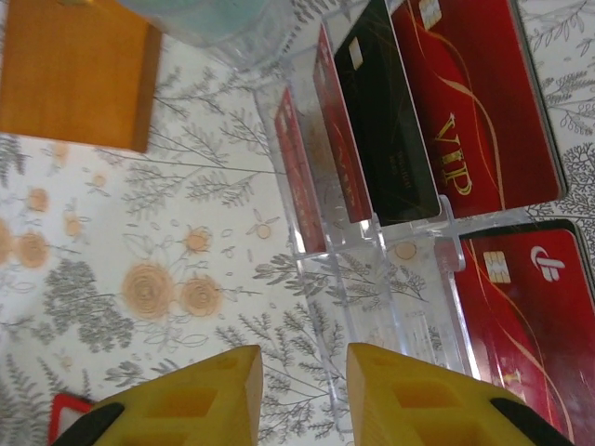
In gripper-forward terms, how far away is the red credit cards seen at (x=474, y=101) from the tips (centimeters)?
roughly 5.5 cm
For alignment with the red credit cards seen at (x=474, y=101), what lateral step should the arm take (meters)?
0.057 m right
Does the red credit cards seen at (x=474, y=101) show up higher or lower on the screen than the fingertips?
higher
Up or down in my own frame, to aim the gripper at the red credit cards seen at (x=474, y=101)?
up
